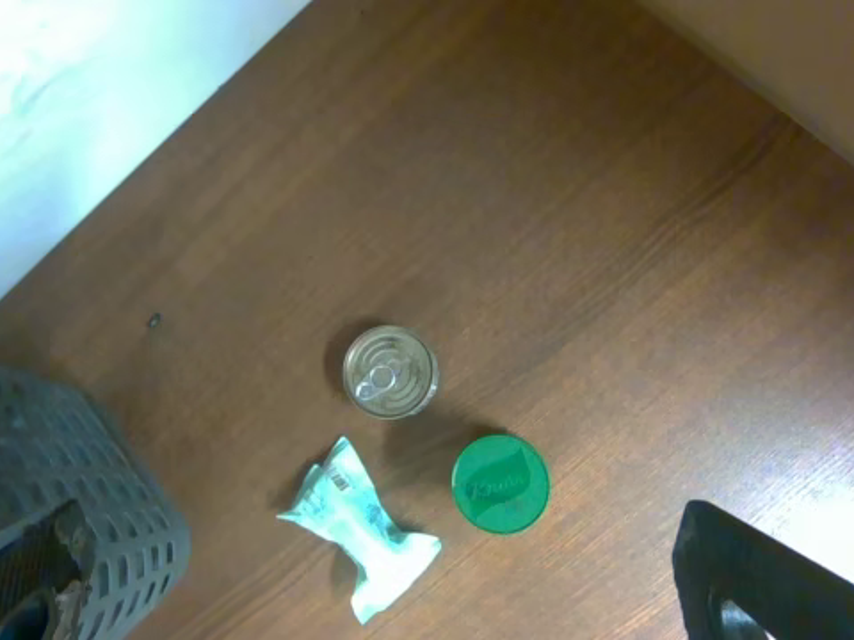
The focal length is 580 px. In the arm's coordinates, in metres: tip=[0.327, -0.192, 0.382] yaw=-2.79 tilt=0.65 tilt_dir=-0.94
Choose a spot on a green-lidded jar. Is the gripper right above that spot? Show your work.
Green-lidded jar: pixel (500, 479)
Going straight down, the gripper lands at: (483, 455)
Error right in the image: about 0.011 m
Error up in the image: about -0.016 m
Image right, in the arm's axes = (cos(yaw), sin(yaw)) = (cos(-2.79), sin(-2.79)) = (-0.939, -0.344)
Image up, in the arm's axes = (-sin(yaw), cos(yaw)) = (0.344, -0.939)
Move = error right * image right + error up * image up = 0.011 * (-0.939, -0.344) + (-0.016) * (0.344, -0.939) = (-0.016, 0.011) m
New position = tip + move = (0.327, -0.192) + (-0.016, 0.011) = (0.311, -0.181) m
Length of the move = sqrt((-0.016)^2 + 0.011^2) = 0.019 m
Lined up (within 0.02 m)? 0.019 < 0.02, so yes
